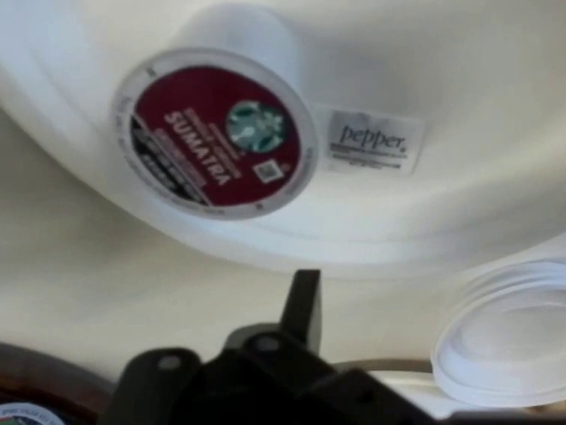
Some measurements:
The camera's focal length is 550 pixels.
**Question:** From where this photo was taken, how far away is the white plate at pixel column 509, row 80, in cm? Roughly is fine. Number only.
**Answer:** 17

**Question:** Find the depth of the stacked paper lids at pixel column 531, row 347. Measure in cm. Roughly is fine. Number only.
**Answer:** 26

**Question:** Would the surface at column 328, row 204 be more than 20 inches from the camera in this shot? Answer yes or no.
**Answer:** no

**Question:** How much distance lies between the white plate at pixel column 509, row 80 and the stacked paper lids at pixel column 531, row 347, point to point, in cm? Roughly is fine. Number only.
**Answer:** 15

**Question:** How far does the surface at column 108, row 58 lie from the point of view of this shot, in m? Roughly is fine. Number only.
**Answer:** 0.17

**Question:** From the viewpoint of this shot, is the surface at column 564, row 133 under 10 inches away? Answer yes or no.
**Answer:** yes

